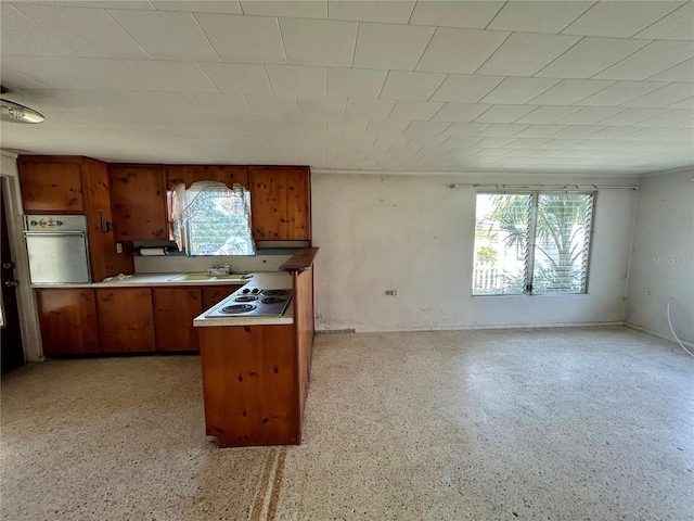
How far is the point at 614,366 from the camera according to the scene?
3023 mm

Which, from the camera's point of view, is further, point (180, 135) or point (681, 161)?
point (681, 161)

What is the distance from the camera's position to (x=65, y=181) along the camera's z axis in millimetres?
2932

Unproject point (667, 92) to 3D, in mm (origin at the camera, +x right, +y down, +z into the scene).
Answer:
(1852, -968, 1573)

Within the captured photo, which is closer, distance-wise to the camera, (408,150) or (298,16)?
(298,16)

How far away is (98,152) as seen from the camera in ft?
9.14

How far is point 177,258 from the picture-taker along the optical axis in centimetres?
371

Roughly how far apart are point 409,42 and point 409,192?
281 centimetres

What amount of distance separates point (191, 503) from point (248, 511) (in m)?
0.34

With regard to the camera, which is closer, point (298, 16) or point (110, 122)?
point (298, 16)

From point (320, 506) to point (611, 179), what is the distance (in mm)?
5466

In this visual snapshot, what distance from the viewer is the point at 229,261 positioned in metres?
3.78

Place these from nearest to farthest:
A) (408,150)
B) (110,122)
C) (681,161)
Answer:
(110,122), (408,150), (681,161)

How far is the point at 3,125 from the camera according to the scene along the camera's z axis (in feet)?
6.53

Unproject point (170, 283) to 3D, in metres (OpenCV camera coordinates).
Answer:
(-2.06, 0.27, 3.18)

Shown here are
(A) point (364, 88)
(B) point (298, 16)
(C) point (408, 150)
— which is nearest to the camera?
(B) point (298, 16)

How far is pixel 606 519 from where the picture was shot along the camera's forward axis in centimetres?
143

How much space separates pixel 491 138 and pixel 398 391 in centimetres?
241

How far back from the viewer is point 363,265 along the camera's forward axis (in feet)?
12.9

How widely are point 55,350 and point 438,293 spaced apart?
15.8 ft

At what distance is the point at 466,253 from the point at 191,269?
392cm

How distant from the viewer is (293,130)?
2145 mm

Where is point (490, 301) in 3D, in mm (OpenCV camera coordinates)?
(2167, 613, 4105)
